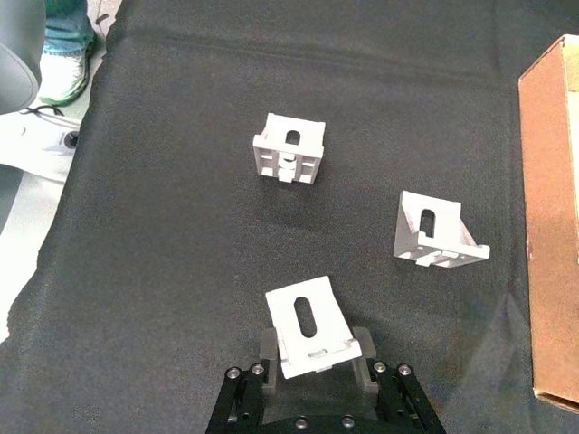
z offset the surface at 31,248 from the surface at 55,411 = 27.7 cm.
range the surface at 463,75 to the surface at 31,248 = 51.7 cm.
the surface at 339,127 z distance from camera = 22.4 cm.
